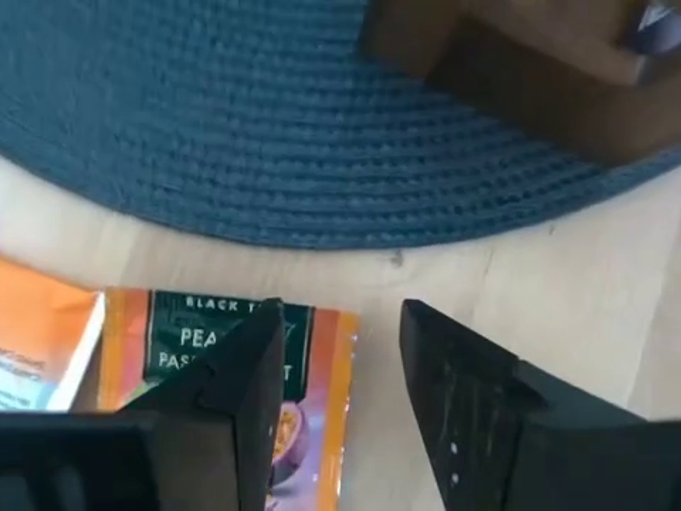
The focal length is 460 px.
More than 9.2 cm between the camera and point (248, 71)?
Yes

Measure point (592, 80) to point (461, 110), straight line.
3.5 cm or so.

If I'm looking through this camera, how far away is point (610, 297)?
It's roughly 13.2 cm from the lens.

